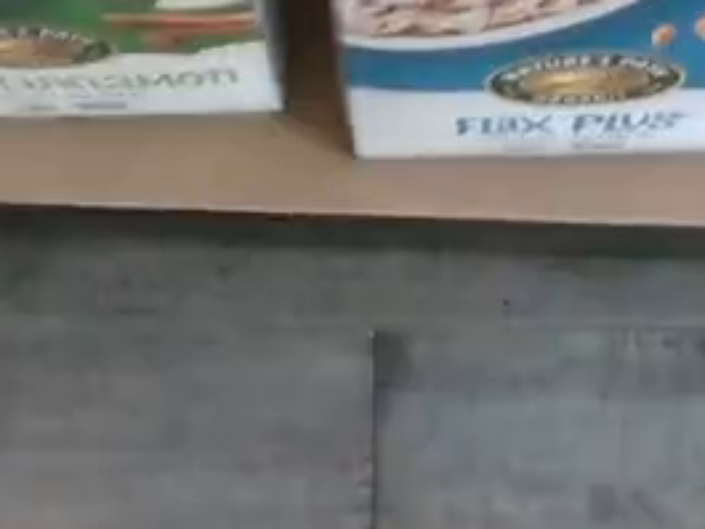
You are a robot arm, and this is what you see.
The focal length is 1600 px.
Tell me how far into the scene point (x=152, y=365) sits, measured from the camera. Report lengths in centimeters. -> 56.6 centimeters
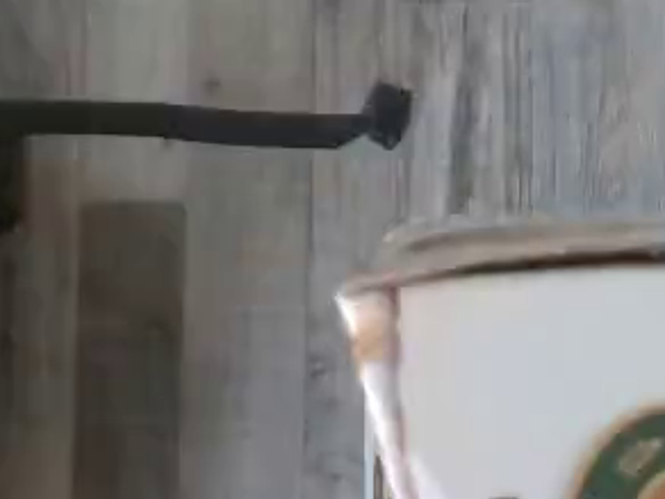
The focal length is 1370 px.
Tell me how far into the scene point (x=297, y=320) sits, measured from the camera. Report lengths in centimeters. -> 72.6 centimeters
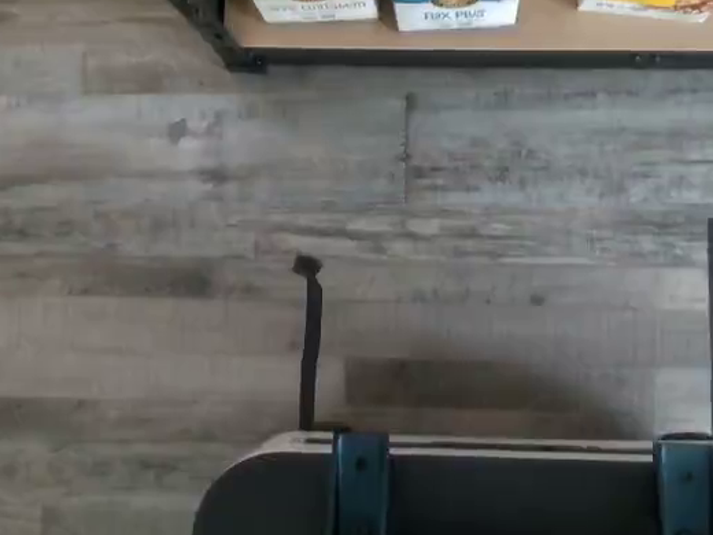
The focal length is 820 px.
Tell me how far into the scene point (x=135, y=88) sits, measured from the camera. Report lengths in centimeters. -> 102.3 centimeters
